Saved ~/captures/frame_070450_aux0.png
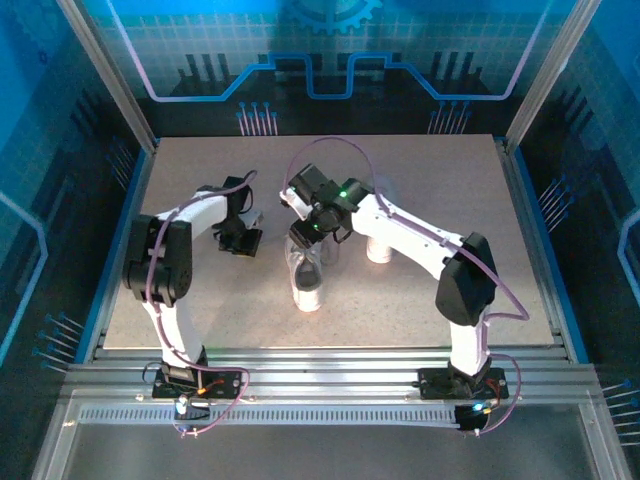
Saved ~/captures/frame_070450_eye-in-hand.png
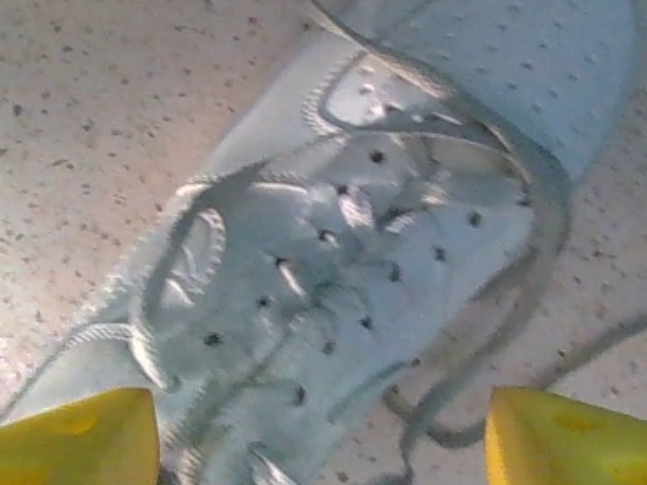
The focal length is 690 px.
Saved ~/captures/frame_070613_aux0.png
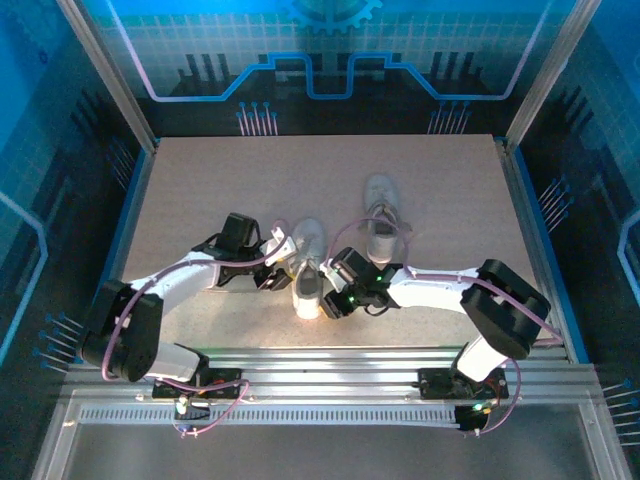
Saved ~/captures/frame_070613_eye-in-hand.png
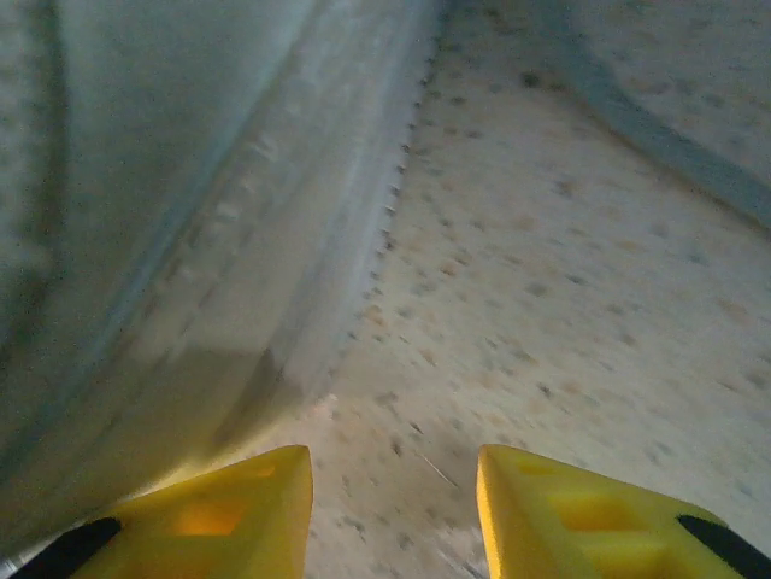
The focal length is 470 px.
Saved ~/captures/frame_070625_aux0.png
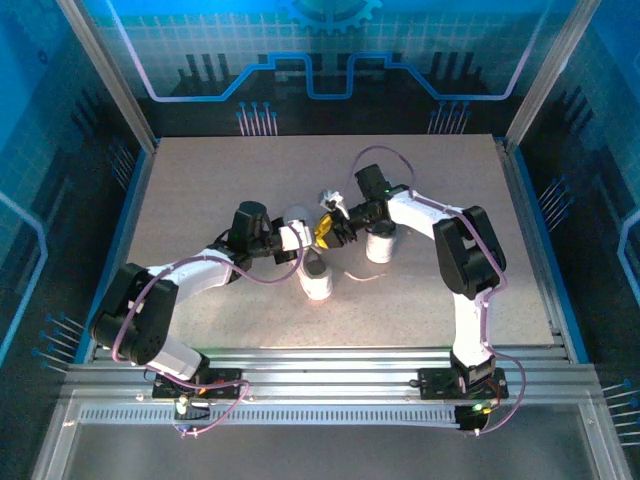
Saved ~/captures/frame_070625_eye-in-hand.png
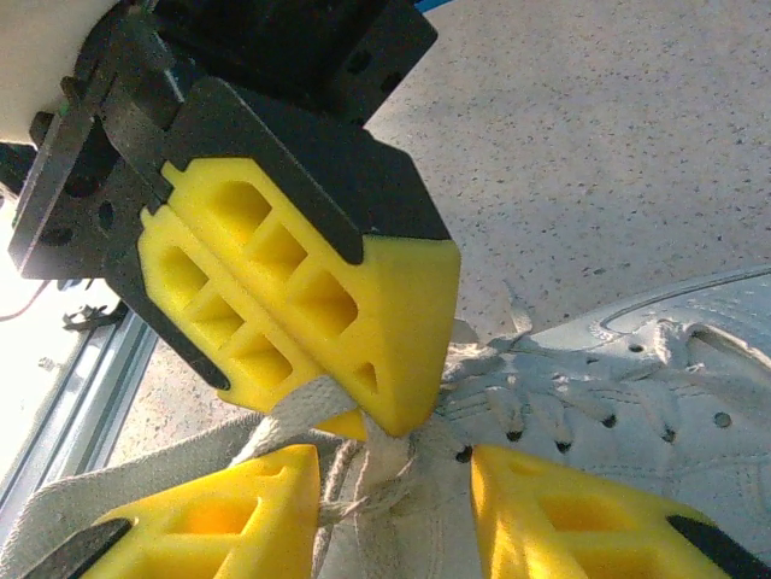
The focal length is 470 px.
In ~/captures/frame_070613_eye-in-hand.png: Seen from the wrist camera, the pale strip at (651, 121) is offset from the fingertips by 2 inches right.
